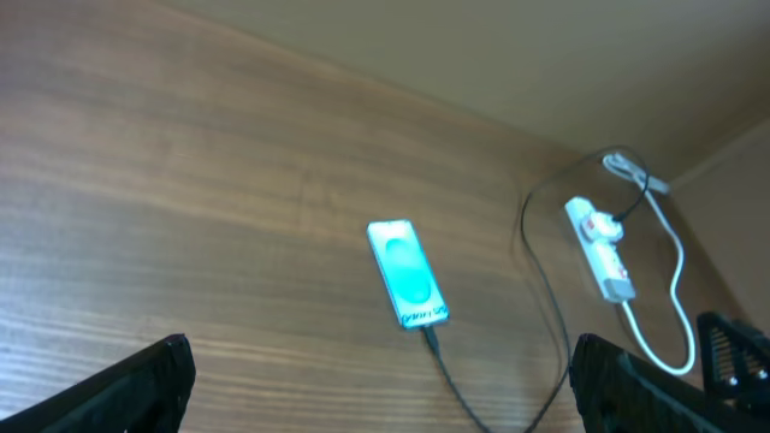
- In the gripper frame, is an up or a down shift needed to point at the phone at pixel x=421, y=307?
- Down.
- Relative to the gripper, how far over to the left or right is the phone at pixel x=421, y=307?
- Right by 1.7 in.
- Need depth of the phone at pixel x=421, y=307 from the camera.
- Approximately 18.6 in.
